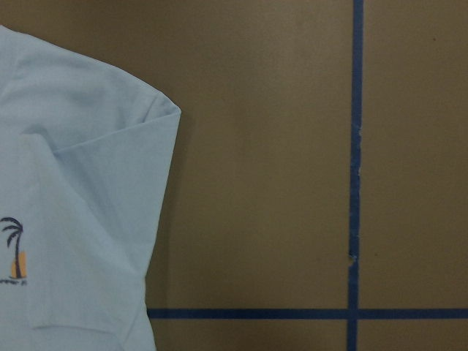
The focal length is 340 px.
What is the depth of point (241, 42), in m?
0.33
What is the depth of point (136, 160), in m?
0.32
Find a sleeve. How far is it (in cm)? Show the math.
Pixel: (93, 190)
Opposite edges: (22, 198), (159, 214)
Size in pixels = sqrt((159 - 22)**2 + (214 - 198)**2) = 138 px
Real size ~ 13.0 cm
Distance = focal length * real size / size in pixels = 340 * 13.0 / 138 = 32.0 cm
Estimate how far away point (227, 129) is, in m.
0.32
